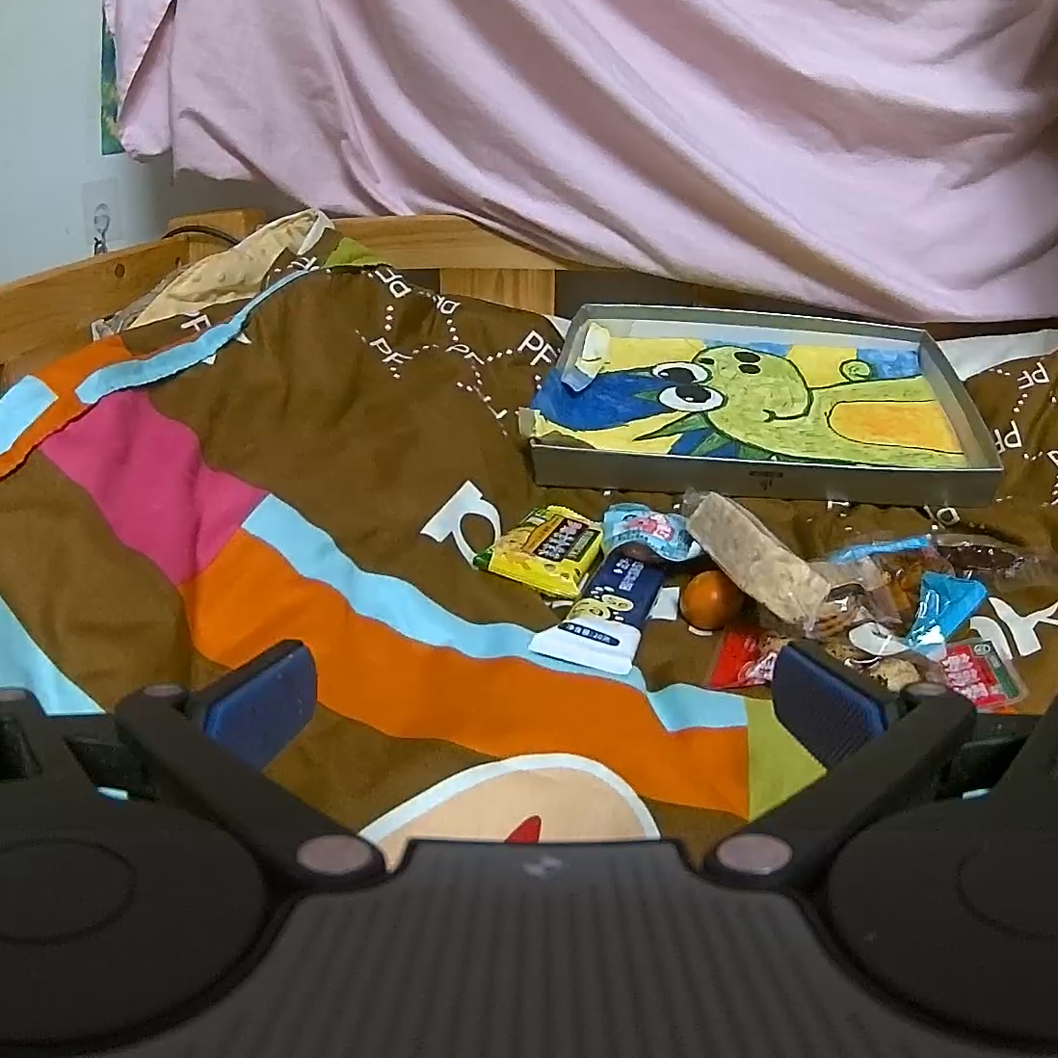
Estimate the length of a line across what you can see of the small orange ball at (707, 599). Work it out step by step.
Actual size ≈ 3.1 cm
Opposite edges: (689, 581), (730, 622)
Apparent size = √((730 - 689)² + (622 - 581)²) = 58 px
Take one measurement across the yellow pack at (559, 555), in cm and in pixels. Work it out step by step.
Actual size ≈ 5.2 cm
Opposite edges: (509, 530), (590, 570)
Apparent size = √((590 - 509)² + (570 - 530)²) = 90 px
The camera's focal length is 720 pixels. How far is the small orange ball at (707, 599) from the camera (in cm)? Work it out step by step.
Depth = focal length · actual size / apparent size = 720 · 3.1 / 58 = 38.5 cm
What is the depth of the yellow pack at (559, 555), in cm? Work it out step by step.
Depth = focal length · actual size / apparent size = 720 · 5.2 / 90 = 41.6 cm
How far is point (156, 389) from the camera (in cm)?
36.3
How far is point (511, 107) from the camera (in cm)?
62.8
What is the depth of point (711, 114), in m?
0.632
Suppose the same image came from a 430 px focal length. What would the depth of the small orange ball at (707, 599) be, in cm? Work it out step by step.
Depth = focal length · actual size / apparent size = 430 · 3.1 / 58 = 23.0 cm
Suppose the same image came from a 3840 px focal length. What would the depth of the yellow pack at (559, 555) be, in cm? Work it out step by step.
Depth = focal length · actual size / apparent size = 3840 · 5.2 / 90 = 221.9 cm
